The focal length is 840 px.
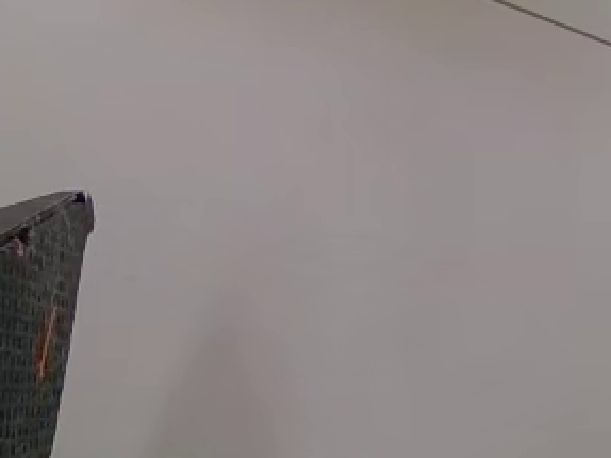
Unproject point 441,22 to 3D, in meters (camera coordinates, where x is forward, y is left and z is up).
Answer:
(0.227, -0.037, 0.056)

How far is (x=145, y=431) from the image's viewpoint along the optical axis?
12.5cm

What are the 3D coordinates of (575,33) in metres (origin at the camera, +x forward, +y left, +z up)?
(0.238, -0.077, 0.056)

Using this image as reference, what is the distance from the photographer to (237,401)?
0.434 ft

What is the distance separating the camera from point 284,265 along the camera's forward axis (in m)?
0.154

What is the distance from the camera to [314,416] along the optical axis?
0.439ft

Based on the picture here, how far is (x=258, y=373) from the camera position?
0.448 feet

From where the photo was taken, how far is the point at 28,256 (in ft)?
0.265

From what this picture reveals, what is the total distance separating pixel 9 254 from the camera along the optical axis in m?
0.076

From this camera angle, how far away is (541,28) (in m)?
0.236

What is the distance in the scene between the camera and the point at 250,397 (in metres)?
0.133

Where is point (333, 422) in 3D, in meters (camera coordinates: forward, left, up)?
(0.133, -0.004, -0.030)
